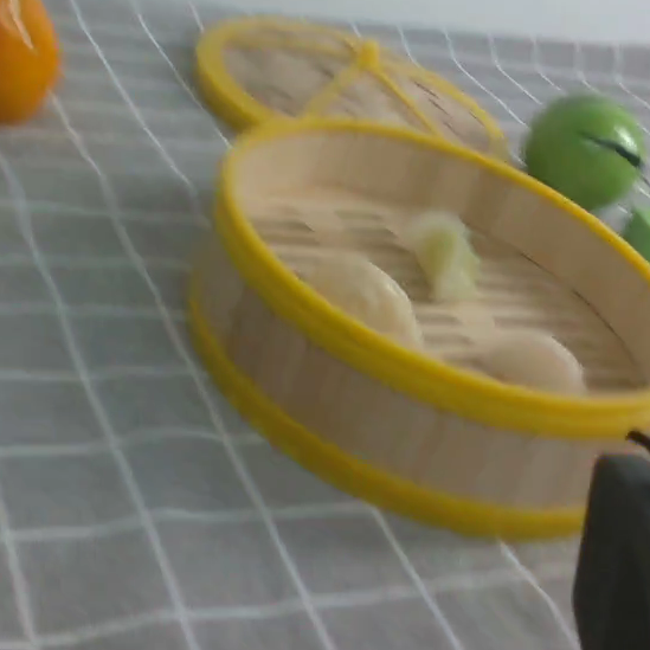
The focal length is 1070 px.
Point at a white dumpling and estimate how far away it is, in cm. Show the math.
Position in the image: (347, 278)
Endpoints: (320, 261), (421, 331)
Apparent size = √((421 - 320)² + (331 - 261)²) = 123 px
Physical size ≈ 5.6 cm
Distance from the camera = focal length × physical size / apparent size = 1070 × 5.6 / 123 = 48.7 cm
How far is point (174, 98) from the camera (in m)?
0.691
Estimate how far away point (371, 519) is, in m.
0.420
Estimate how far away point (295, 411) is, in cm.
42.8
